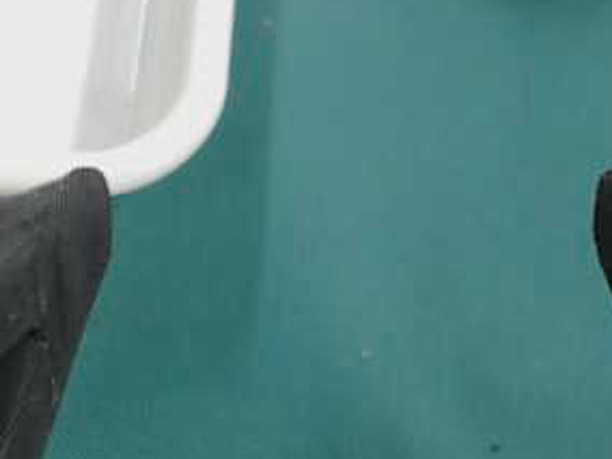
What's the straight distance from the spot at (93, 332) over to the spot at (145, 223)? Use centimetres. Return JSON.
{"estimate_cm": 3.2}
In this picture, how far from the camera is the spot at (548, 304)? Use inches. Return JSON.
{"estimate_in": 13.5}
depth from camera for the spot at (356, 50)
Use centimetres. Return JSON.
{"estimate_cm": 38.1}
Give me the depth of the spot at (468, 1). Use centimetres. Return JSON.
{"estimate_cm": 39.1}
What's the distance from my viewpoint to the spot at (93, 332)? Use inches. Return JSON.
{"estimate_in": 13.3}
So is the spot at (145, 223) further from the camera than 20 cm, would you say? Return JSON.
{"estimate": true}
